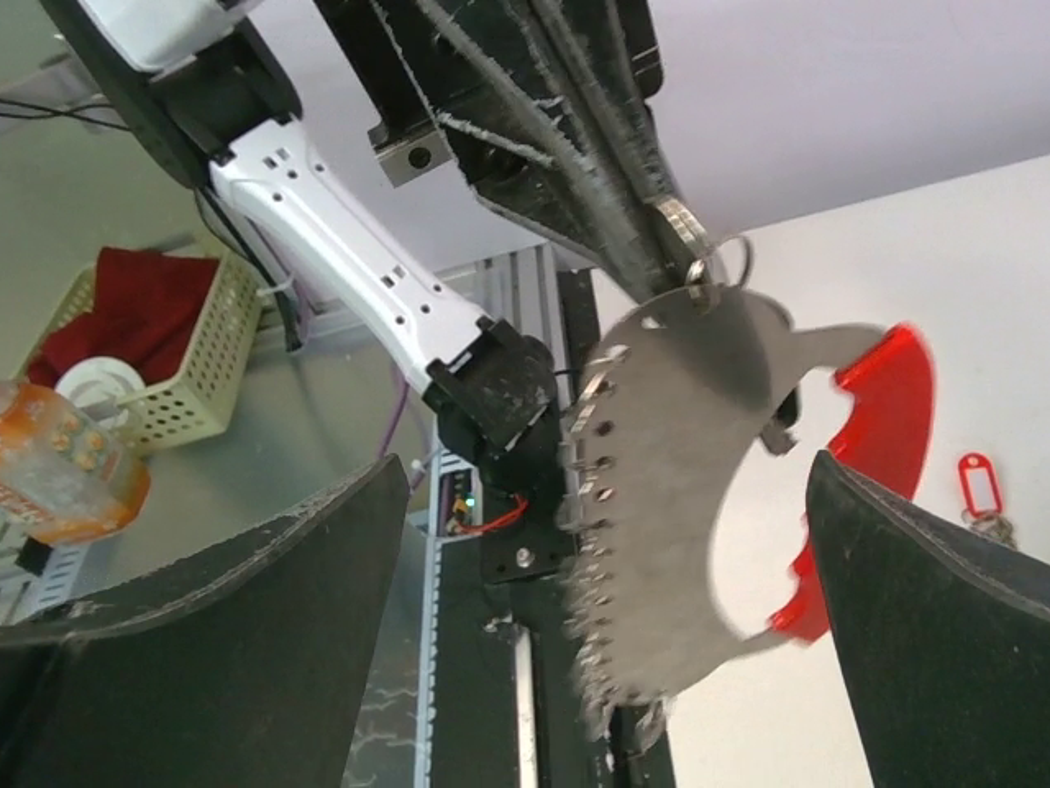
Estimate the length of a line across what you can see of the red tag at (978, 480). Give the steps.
Real size ≈ 4.4 cm
Edges: (973, 454), (986, 515)
Apparent size = √((986 - 973)² + (515 - 454)²) = 62 px
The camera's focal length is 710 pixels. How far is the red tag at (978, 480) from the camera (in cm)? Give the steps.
Distance from the camera = focal length × real size / apparent size = 710 × 4.4 / 62 = 50.4 cm
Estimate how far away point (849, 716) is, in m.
0.420
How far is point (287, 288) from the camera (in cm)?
76.3
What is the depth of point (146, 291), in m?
0.784
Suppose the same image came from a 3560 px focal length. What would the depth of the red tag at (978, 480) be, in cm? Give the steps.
Distance from the camera = focal length × real size / apparent size = 3560 × 4.4 / 62 = 252.6 cm
